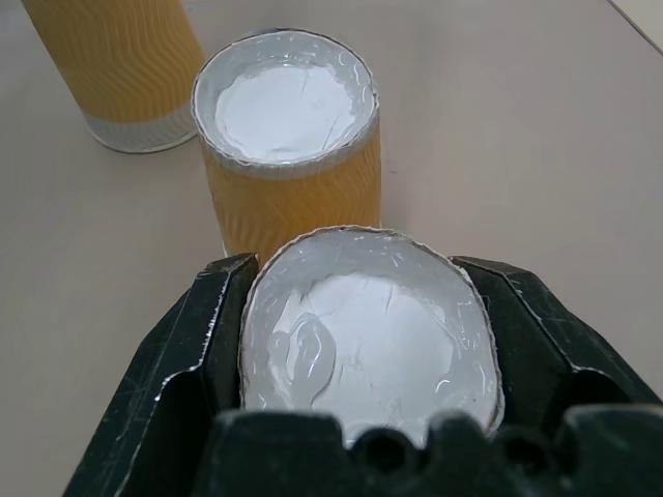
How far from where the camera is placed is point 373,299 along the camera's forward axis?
83 millimetres

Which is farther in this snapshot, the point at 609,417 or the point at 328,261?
the point at 328,261

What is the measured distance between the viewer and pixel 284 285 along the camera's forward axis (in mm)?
83

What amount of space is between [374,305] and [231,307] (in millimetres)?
28

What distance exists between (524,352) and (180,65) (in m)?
0.19

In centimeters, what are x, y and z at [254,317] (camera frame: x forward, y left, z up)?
(7.7, 1.3, -1.3)

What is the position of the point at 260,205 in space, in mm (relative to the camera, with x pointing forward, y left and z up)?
(125, 20, 13)

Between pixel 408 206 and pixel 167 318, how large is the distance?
0.530 ft

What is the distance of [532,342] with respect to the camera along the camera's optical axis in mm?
64

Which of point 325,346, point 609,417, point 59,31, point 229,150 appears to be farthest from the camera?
point 59,31

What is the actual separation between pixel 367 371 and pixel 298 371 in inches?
0.50

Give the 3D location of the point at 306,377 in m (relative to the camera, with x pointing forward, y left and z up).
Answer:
(0.073, 0.003, -0.024)

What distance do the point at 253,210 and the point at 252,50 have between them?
0.05 metres

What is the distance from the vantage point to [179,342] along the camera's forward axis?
6.2 cm

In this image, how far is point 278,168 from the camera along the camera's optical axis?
0.370ft

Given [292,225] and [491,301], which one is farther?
[292,225]

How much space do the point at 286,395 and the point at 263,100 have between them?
3.58 inches

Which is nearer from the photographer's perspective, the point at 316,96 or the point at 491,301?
the point at 491,301

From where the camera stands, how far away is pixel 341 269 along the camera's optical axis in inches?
3.39

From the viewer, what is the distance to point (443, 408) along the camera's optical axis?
0.07 meters

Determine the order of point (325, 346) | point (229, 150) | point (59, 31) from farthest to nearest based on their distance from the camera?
point (59, 31), point (229, 150), point (325, 346)

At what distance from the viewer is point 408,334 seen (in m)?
0.08

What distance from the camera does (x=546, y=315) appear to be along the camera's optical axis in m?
0.07
